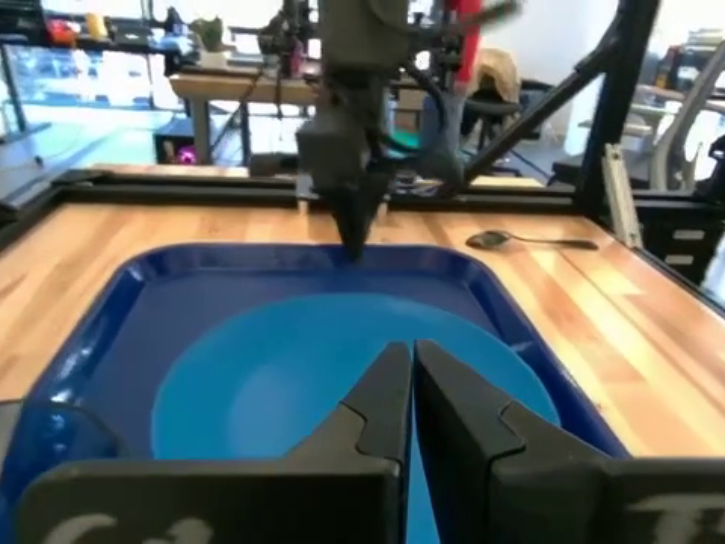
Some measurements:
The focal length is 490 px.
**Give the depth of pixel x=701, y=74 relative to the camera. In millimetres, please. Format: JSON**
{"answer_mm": 1786}

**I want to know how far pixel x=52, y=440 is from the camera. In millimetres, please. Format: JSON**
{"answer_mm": 161}

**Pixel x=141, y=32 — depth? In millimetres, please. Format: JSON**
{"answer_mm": 3464}

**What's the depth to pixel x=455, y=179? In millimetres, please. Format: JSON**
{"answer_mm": 390}

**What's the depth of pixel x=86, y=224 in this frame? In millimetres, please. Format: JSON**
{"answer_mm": 583}

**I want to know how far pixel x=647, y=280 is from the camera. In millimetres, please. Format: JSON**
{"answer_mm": 559}

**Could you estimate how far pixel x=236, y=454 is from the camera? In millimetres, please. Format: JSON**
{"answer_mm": 286}

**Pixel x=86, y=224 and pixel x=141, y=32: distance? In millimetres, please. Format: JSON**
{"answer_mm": 3538}

